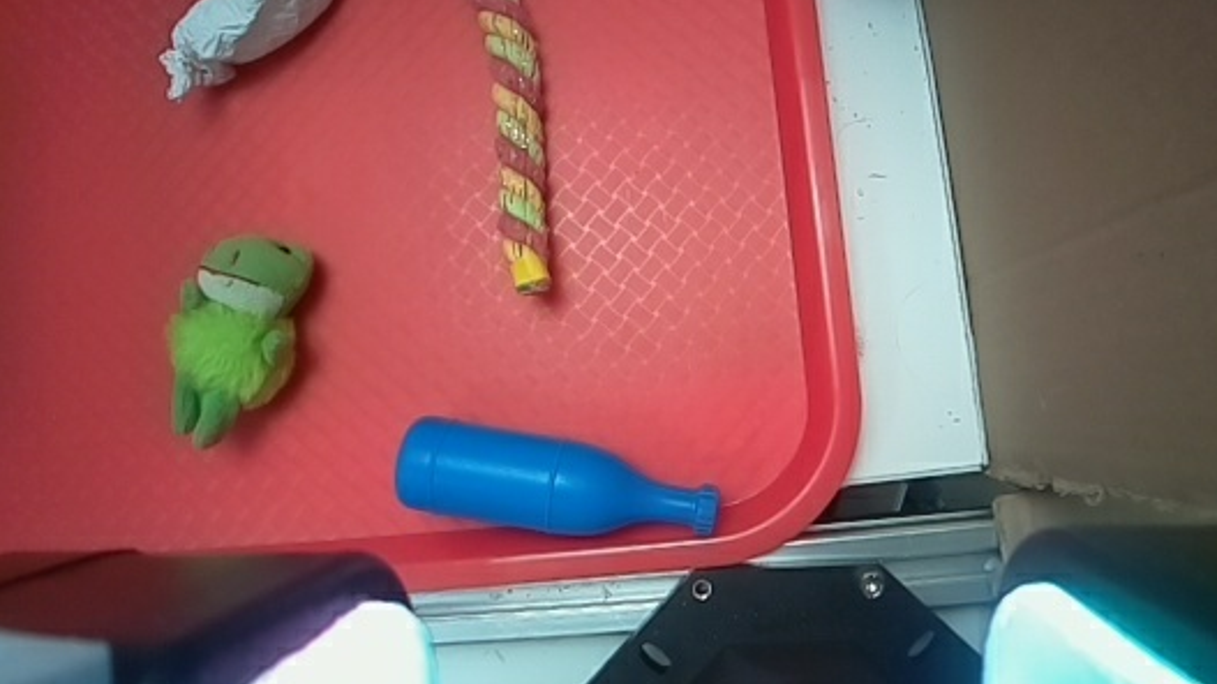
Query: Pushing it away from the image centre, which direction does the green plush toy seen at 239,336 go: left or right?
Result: left
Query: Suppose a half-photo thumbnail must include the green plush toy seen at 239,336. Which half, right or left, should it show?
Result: left
